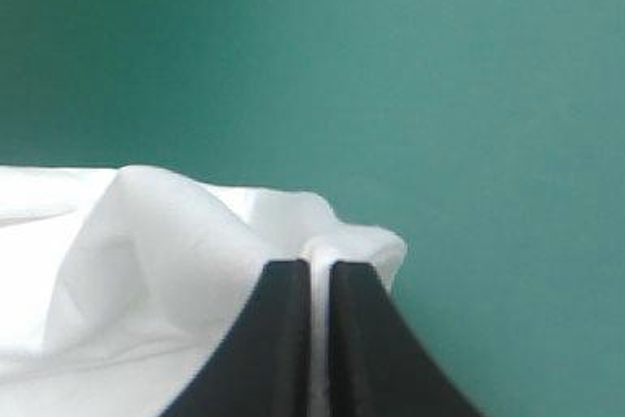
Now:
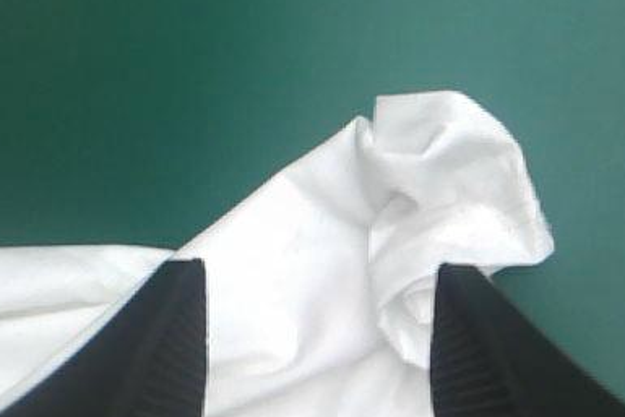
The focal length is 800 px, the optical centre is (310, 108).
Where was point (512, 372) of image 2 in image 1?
on the gripper
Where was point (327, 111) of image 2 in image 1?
[303, 55]
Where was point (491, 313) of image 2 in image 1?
on the gripper
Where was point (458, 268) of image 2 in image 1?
on the gripper
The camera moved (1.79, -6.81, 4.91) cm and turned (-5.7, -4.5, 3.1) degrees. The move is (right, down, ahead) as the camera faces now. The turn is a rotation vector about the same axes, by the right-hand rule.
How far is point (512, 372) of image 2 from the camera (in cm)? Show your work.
In image 1: it moves with the camera, so can't triangulate
Depth ≈ 8.7 cm
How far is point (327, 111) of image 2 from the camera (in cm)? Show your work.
In image 1: (303, 55)
Lens distortion: small
Corrected for the turn = (303, 55) rotated by (5.7, 4.5, -3.1) degrees = (361, -27)
Disparity in y = -27 - 111 = -138 px
Pixels from centre = -27 - 108 = -135 px
Depth = (focal length · move down - pixels from centre · move ahead) / disparity = (800 · (-6.81) - (-135) · 4.91) / (-138) = (-5448 - (-662.85)) / (-138) = -4785.15 / (-138) = 34.7 cm
